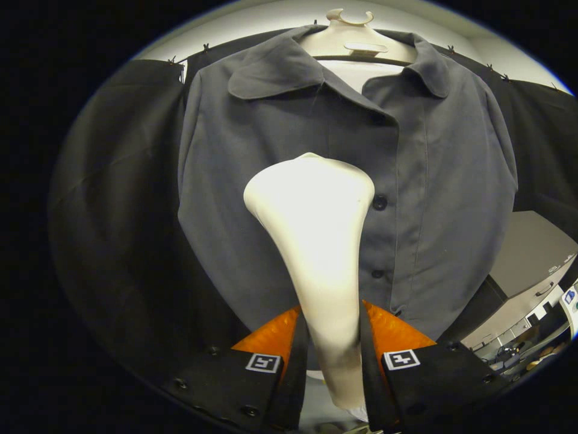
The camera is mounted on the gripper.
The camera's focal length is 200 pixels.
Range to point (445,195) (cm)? Close to 17.9 cm.
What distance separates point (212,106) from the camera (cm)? Around 17.8 cm.
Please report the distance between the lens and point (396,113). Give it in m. Approximately 0.161 m.
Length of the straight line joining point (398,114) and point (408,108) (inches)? The distance is about 0.7 in.
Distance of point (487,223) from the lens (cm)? 18.3 cm, roughly.
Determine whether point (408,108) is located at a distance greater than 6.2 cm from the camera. Yes.
